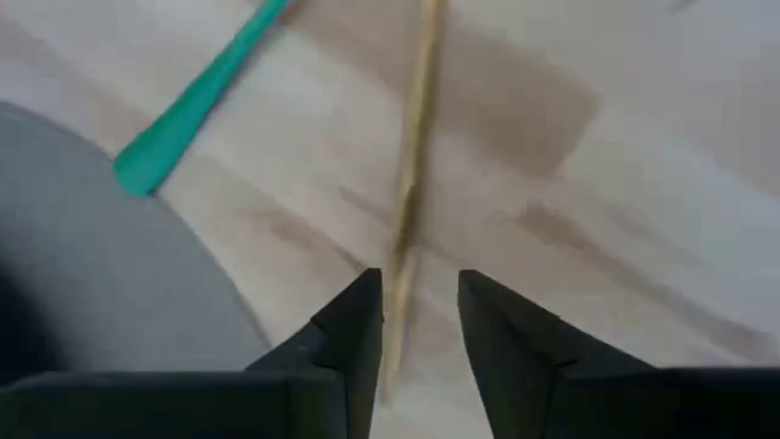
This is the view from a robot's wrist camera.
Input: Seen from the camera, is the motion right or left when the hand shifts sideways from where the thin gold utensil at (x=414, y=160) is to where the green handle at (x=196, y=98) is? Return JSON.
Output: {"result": "left"}
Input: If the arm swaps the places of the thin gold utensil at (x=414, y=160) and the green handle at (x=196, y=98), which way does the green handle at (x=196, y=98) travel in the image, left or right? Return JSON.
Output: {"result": "right"}
